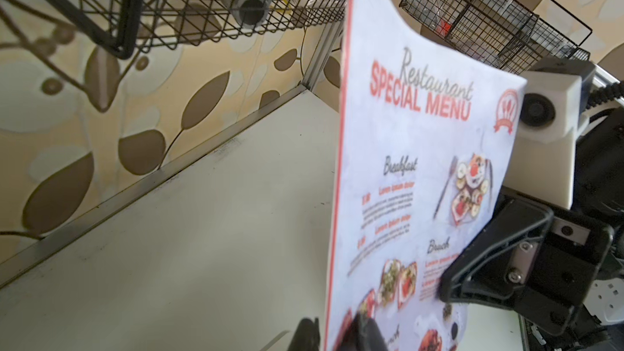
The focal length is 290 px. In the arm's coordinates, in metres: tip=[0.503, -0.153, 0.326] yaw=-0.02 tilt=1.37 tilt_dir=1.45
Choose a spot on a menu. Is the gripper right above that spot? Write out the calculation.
Menu: at (430, 106)
Going straight down, the gripper lands at: (338, 331)
Offset right in the picture ≈ 0.008 m
Offset up in the picture ≈ 0.050 m
Picture right, in the arm's axes = (cos(yaw), sin(yaw)) = (cos(-0.02), sin(-0.02)) = (1.000, -0.020)
Picture up, in the arm's axes = (-sin(yaw), cos(yaw)) = (0.020, 1.000)
Move = offset right × picture right + offset up × picture up = 0.008 × (1.000, -0.020) + 0.050 × (0.020, 1.000) = (0.009, 0.050) m
Target = tip + move = (0.503, -0.153) + (0.009, 0.050) = (0.512, -0.103) m
Length of the move = √(0.009² + 0.050²) = 0.051 m
Lined up (within 0.02 m)? 0.051 ≥ 0.02, so no
